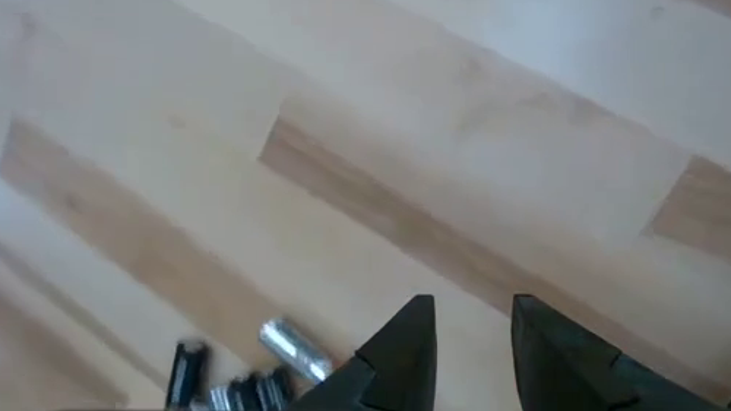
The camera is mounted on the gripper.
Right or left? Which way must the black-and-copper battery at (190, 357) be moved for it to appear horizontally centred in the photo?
right
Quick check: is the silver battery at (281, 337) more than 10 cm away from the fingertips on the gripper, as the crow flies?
yep
